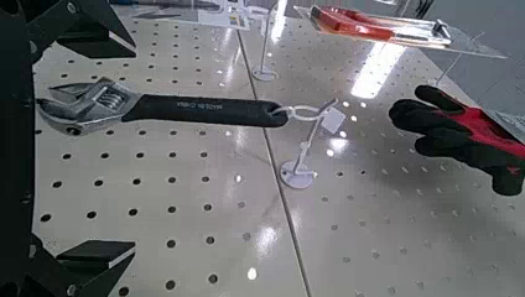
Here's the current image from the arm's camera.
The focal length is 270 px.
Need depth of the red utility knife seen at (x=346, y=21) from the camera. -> About 13 in.
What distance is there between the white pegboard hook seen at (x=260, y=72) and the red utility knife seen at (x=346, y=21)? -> Roughly 5 in in a straight line.
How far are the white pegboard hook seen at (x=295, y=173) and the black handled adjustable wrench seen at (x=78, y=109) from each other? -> Best guess: 7 in.
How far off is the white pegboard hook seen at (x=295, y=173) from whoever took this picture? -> Roughly 10 in.
